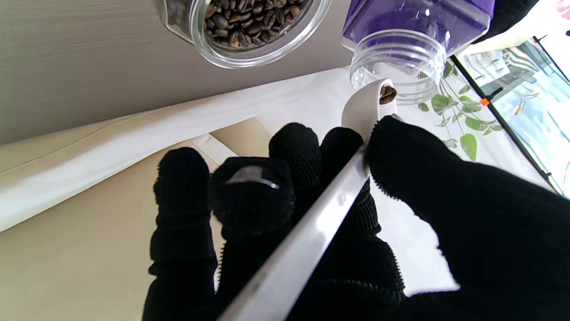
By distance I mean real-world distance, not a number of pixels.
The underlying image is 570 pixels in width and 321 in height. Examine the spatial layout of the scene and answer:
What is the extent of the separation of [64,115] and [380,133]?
425 millimetres

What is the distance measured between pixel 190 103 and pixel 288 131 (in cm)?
38.7

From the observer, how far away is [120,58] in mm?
294

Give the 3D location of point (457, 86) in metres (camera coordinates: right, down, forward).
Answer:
(0.551, -0.238, 0.801)

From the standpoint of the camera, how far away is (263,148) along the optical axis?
1.439 feet

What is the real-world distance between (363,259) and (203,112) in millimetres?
403

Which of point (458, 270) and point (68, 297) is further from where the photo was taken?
point (68, 297)

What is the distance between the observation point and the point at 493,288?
0.051 meters

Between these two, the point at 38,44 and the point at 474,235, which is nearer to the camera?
the point at 474,235

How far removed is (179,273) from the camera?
100 millimetres

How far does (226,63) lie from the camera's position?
0.172 metres

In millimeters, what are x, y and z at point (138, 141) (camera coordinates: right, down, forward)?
(-230, -25, 365)

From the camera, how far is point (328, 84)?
0.567 m

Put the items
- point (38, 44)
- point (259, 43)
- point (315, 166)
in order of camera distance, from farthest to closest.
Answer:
1. point (38, 44)
2. point (259, 43)
3. point (315, 166)

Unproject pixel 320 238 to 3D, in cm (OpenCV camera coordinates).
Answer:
(0.9, 2.3, 7.1)

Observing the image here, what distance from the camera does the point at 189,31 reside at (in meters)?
0.148

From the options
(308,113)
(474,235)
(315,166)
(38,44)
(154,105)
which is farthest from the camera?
(308,113)

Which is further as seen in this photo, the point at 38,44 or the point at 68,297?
the point at 68,297

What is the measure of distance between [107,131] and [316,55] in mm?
401

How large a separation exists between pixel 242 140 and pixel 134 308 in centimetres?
27.6

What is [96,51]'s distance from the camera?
0.271 metres

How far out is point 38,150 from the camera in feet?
1.078

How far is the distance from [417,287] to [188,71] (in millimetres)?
513
